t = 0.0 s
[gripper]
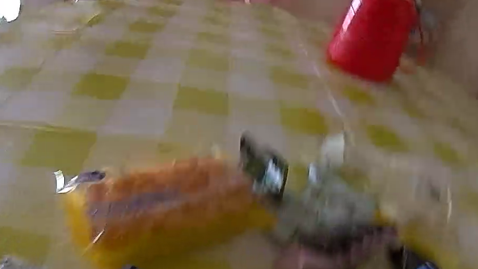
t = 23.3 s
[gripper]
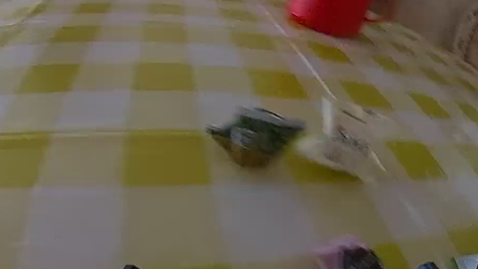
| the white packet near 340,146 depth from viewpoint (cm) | 21.8 |
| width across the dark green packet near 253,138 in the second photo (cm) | 4.0 |
